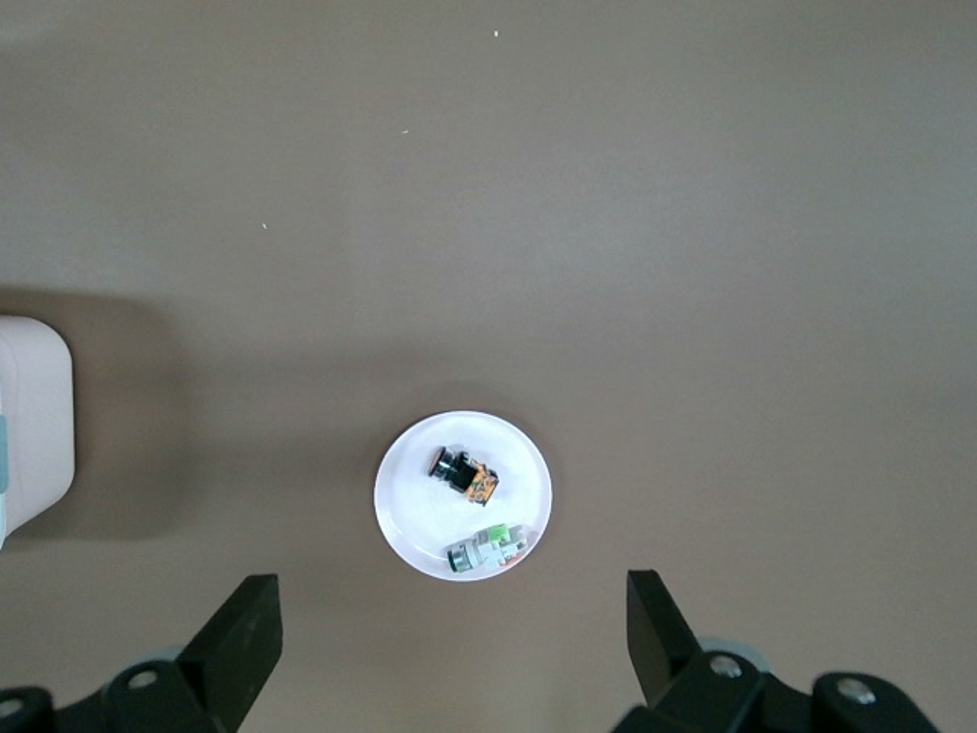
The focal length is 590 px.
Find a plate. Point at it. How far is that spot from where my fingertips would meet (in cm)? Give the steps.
Where the fingertips would meet: at (452, 583), depth ≈ 16.4 cm
Plate: at (422, 515), depth ≈ 62.9 cm
Forward = object depth - fingertip depth = 62.9 - 16.4 = 46.5 cm
Right of the fingertips ≈ -6.3 cm
Down from the fingertips ≈ 9.6 cm
Distance = √(forward² + right² + down²) = √(46.5² + (-6.3)² + 9.6²) = 47.9 cm
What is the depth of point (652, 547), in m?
0.651
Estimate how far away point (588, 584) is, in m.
0.653
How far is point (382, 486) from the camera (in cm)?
61.8
